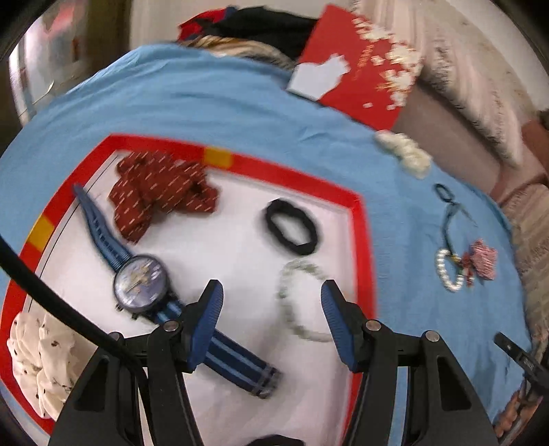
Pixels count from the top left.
1. the depth at the red-rimmed white tray near (363, 219)?
About 17.1 cm.
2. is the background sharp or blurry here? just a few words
a bit blurry
3. Range to the dark red dotted scrunchie near (158, 191)?
About 12.3 cm from the camera.
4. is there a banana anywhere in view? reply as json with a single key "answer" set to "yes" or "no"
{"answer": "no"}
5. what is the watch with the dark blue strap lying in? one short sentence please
the watch is lying in the white tray with the red rim.
